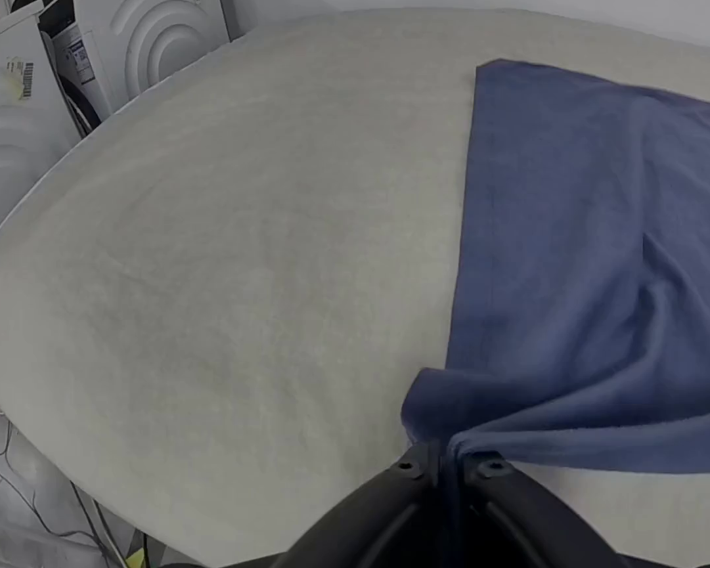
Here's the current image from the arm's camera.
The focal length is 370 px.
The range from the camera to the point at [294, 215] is 0.270 meters.
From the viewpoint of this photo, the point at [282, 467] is 0.160 meters away.
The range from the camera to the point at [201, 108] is 0.490 meters.
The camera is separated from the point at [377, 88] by 0.403 meters.
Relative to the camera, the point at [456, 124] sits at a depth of 0.317 meters.
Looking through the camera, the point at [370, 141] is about 0.321 meters away.
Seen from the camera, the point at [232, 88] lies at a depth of 0.519 meters.
